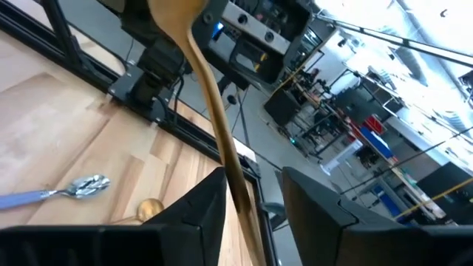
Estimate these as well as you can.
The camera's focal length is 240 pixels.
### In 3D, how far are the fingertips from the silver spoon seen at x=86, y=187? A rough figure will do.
0.31 metres

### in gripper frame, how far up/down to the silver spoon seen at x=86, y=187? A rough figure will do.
0.12 metres down

